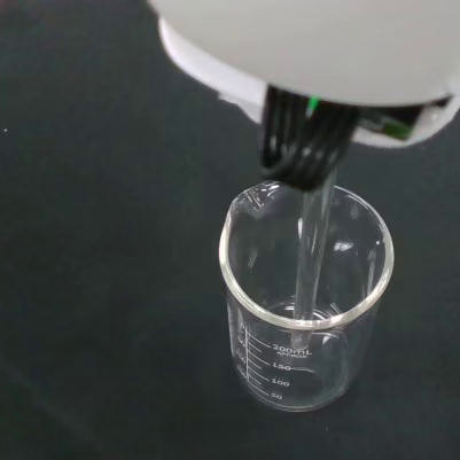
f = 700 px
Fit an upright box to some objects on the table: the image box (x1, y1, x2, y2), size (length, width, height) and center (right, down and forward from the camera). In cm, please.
1. clear glass beaker: [219, 182, 393, 412]; [6.7, 6.7, 9.8]; [3.1, 3.5, 31.3] cm

